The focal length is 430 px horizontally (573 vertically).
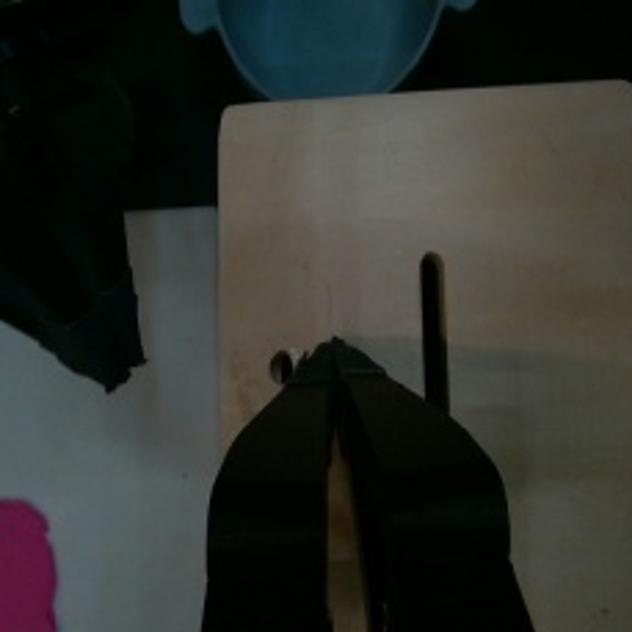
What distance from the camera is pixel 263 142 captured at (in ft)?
0.487

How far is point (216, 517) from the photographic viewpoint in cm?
7.1

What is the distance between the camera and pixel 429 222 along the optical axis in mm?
145

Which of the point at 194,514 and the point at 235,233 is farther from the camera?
the point at 194,514

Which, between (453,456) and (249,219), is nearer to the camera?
(453,456)

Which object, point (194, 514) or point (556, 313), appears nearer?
point (556, 313)

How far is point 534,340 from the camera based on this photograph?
14.1 cm

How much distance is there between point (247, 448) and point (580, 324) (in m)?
0.116

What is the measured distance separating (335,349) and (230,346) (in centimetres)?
3.7

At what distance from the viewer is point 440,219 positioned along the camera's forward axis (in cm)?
14.5

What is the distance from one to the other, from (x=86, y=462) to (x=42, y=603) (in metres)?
0.062

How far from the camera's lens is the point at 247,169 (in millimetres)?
148

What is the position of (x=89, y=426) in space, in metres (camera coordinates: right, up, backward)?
(-0.126, -0.046, -0.237)

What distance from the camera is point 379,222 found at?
145 mm

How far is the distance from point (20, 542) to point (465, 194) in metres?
0.263

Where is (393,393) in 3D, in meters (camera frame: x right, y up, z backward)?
(0.018, -0.014, -0.103)

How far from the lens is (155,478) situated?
9.28 inches
